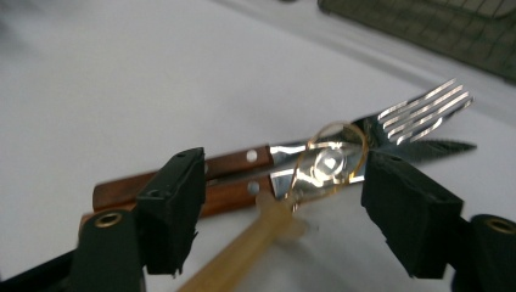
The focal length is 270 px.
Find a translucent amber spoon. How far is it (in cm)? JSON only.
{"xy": [330, 161], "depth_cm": 13.2}
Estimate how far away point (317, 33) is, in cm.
19.6
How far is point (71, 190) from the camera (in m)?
0.15
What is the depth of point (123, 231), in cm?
5.9
